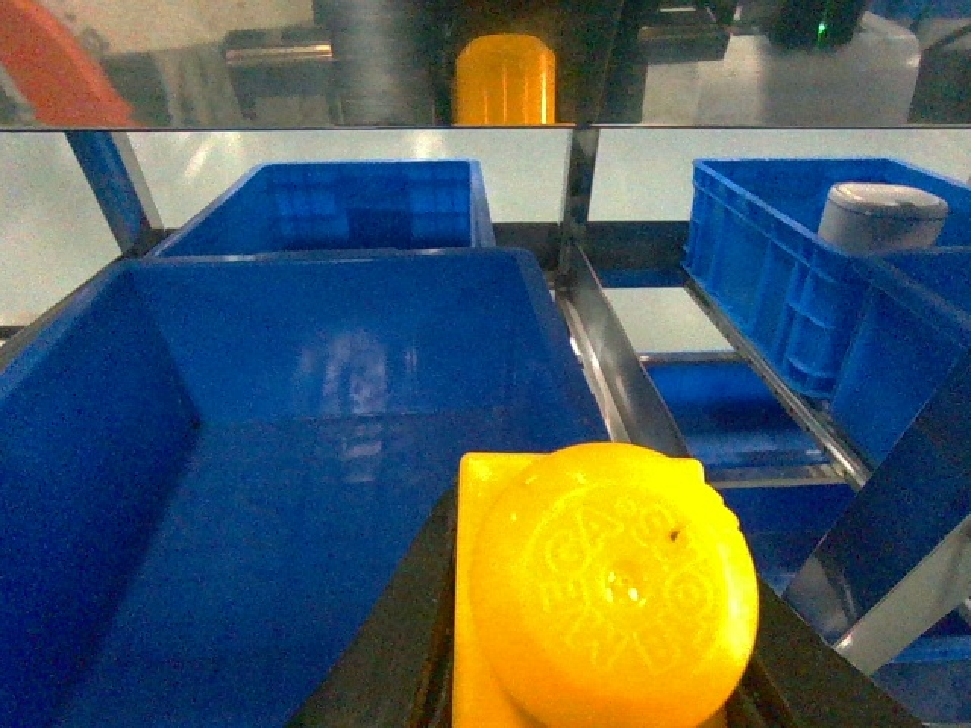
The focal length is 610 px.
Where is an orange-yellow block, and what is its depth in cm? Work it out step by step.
Position in the image: (607, 584)
Opposite edges: (457, 585), (757, 585)
Size in pixels = 757 - 457 = 300 px
Actual size ≈ 3.3 cm
Depth = focal length · actual size / size in pixels = 610 · 3.3 / 300 = 6.7 cm
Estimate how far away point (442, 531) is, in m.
0.080
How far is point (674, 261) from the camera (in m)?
1.026
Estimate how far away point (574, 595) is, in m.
0.062
